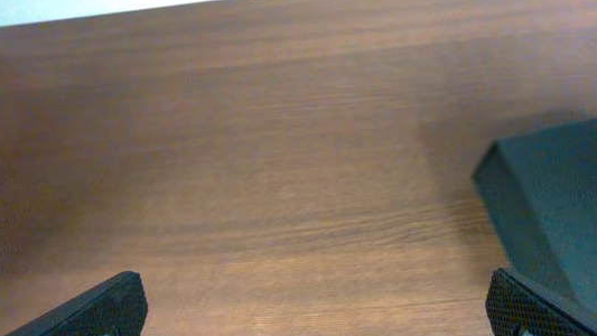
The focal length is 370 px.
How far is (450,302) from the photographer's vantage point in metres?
0.346

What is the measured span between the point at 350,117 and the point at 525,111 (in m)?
0.215

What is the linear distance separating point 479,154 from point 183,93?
395mm

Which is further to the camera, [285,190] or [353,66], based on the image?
[353,66]

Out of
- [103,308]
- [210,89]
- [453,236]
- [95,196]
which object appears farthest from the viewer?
[210,89]

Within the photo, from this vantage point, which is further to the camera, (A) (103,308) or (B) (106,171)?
(B) (106,171)

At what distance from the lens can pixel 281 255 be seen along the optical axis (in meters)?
0.390

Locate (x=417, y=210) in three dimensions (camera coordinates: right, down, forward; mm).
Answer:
(130, 46, 392)

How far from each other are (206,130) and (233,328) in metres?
0.243

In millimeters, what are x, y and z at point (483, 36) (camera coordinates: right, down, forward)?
(259, -184, 488)

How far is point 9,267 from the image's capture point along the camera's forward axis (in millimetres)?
429

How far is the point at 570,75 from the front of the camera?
441 mm

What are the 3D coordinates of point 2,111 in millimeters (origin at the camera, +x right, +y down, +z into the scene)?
(-425, -82, 542)

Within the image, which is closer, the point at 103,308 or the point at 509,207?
the point at 103,308

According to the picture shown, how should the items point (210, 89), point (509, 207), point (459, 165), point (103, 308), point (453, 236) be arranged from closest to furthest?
point (103, 308), point (509, 207), point (453, 236), point (459, 165), point (210, 89)

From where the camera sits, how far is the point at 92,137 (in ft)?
1.636

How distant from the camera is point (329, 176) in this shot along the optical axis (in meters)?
0.425

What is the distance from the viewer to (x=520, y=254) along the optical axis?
0.322m

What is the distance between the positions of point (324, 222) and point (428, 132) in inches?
6.60

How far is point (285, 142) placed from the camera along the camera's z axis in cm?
45.4

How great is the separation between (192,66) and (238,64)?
6.9 centimetres

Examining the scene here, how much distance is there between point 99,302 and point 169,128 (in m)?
0.436

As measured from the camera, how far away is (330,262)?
1.246 ft
